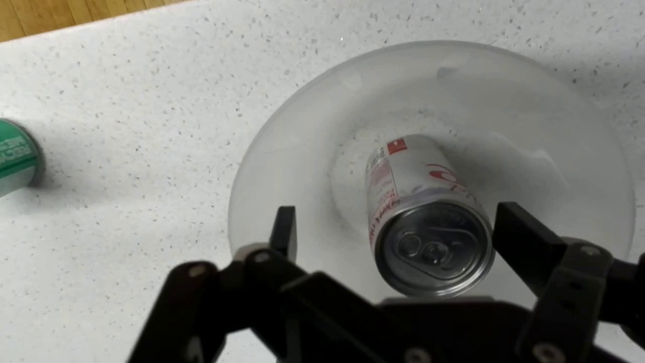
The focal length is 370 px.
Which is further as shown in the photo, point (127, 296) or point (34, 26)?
point (34, 26)

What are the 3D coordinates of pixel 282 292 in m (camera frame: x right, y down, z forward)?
(-0.011, 0.029, 0.094)

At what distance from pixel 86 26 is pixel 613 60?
1.127 ft

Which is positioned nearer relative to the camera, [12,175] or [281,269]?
[281,269]

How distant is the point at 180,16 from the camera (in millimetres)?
243

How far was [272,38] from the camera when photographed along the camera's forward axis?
24.3 cm

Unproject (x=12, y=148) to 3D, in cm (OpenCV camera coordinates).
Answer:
(-22.6, -2.1, 26.6)

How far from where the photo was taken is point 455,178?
7.56 inches

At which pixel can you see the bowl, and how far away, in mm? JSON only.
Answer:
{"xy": [282, 151], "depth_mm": 201}

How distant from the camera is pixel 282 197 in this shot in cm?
22.2

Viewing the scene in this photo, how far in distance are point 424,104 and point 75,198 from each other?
0.286 meters

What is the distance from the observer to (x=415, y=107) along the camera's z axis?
0.814ft

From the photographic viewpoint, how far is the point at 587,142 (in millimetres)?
174

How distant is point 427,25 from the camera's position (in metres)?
0.231

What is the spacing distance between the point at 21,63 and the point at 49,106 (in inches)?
1.30

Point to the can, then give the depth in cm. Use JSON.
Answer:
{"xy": [413, 174], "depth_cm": 19.3}

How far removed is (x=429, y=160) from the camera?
8.28 inches

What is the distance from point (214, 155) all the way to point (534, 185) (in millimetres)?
225

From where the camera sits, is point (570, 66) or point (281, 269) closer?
point (281, 269)
